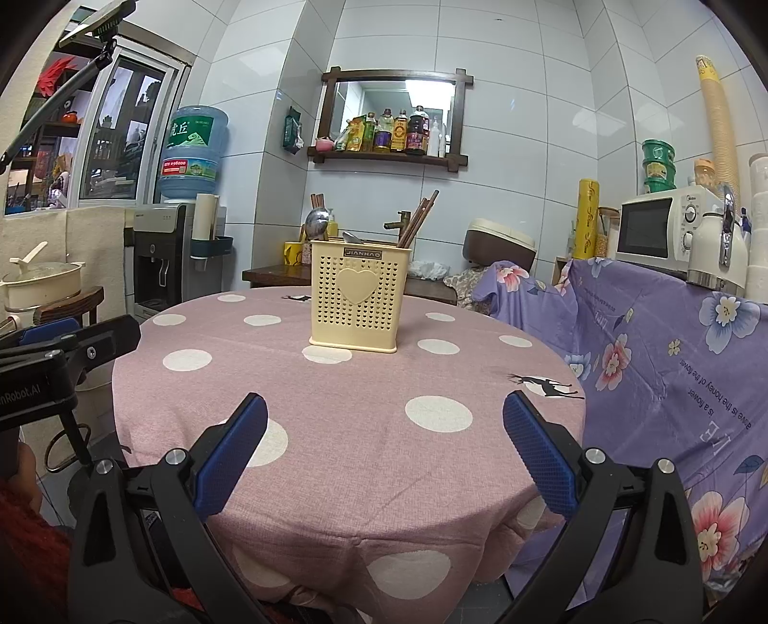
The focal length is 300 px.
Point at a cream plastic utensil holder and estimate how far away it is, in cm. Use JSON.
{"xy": [358, 282], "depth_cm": 41.2}
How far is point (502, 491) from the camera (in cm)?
18.3
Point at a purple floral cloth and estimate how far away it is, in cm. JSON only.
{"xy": [636, 330], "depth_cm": 53.4}
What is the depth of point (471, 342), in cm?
52.9
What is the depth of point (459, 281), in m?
1.153
